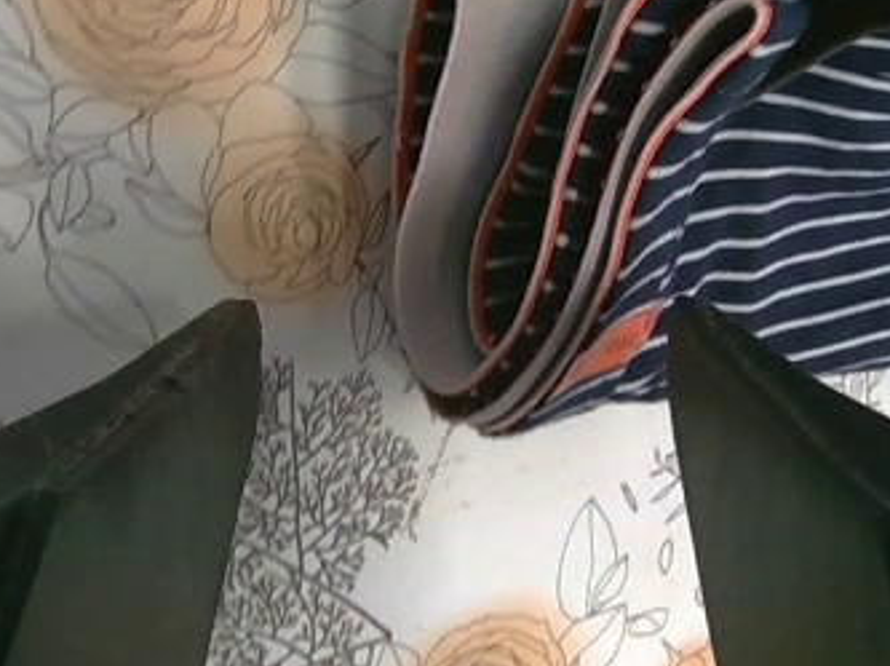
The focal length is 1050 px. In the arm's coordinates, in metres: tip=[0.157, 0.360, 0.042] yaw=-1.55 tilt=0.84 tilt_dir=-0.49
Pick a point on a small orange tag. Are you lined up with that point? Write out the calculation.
Small orange tag: pixel (621, 341)
Where the gripper would land if lowered vertically: (411, 297)
Error right in the image ≈ 0.022 m
Error up in the image ≈ -0.003 m
Image right, in the arm's axes = (cos(yaw), sin(yaw)) = (cos(-1.55), sin(-1.55)) = (0.021, -1.000)
Image up, in the arm's axes = (-sin(yaw), cos(yaw)) = (1.000, 0.021)
Move = error right * image right + error up * image up = 0.022 * (0.021, -1.000) + (-0.003) * (1.000, 0.021) = (-0.003, -0.022) m
New position = tip + move = (0.157, 0.360) + (-0.003, -0.022) = (0.154, 0.338) m
Length of the move = sqrt((-0.003)^2 + (-0.022)^2) = 0.022 m
Lined up (within 0.02 m)? 0.022 >= 0.02, so no
